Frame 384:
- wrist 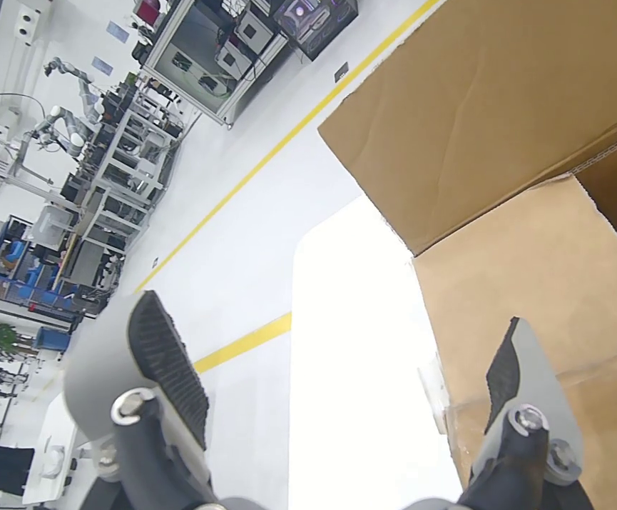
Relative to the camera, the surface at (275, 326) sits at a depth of 1.67m.
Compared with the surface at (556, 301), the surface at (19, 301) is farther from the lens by 5.18m.
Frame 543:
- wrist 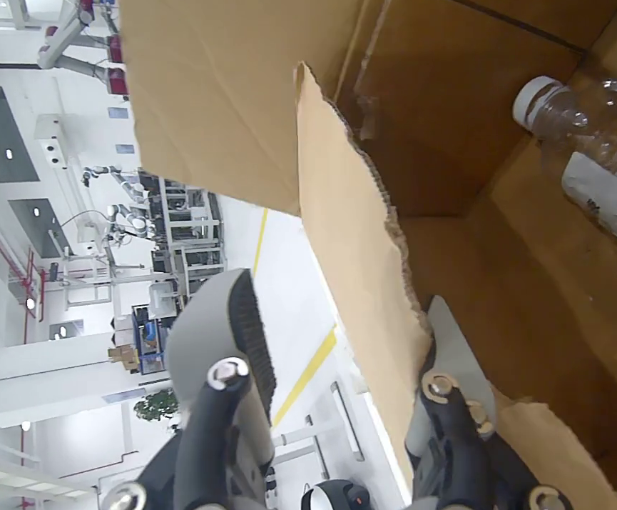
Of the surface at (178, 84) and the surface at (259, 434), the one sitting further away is the surface at (178, 84).
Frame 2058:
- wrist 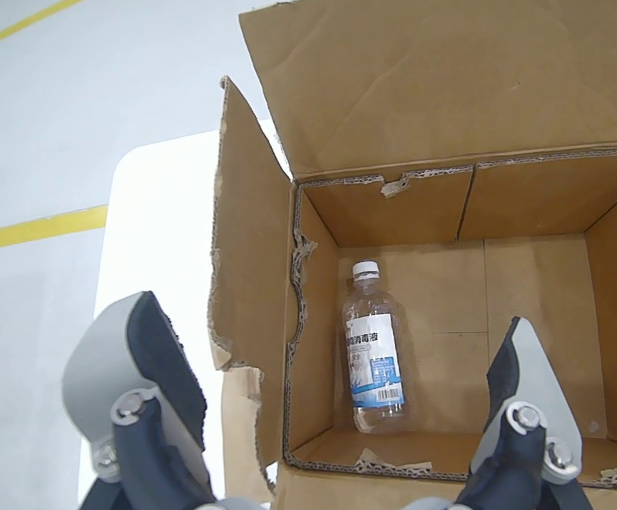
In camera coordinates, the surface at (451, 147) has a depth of 0.27m.
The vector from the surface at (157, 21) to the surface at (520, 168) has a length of 2.00m.
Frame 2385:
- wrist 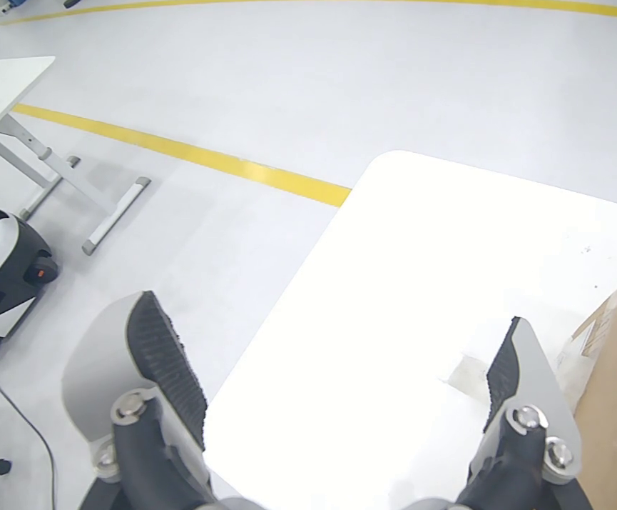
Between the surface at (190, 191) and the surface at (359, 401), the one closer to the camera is the surface at (359, 401).
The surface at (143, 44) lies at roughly 2.72m from the camera.
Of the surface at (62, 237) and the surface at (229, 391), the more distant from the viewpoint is the surface at (62, 237).
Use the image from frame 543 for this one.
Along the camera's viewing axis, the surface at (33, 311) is 7.22m out.
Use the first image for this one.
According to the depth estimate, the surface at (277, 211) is 2.16m from the camera.
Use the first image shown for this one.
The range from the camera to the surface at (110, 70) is 5.98m.
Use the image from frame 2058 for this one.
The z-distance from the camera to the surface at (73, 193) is 1.53m.
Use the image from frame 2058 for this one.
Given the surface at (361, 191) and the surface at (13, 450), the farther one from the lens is the surface at (13, 450).
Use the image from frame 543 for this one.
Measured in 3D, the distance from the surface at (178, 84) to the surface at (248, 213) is 3.37m.
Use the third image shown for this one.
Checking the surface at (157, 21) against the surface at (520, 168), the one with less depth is the surface at (520, 168).
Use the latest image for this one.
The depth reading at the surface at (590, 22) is 1.53m.
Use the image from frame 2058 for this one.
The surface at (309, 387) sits 0.30m from the camera.
